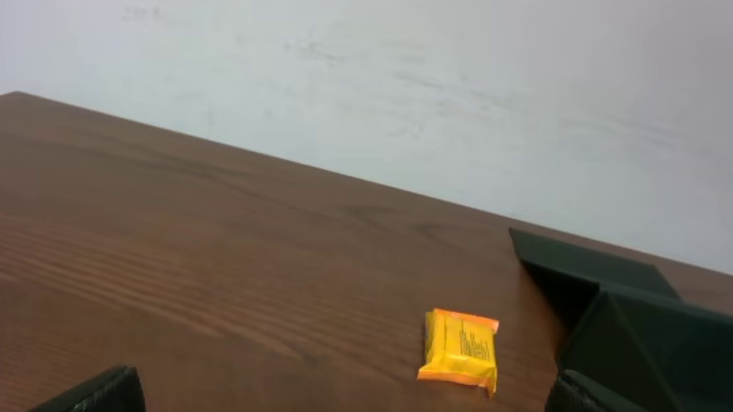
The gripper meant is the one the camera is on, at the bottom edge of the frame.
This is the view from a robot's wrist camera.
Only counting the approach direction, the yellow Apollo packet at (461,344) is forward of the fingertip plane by 19.2 centimeters.
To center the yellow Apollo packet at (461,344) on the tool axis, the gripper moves 9.1 centimeters to the right and 14.8 centimeters down.
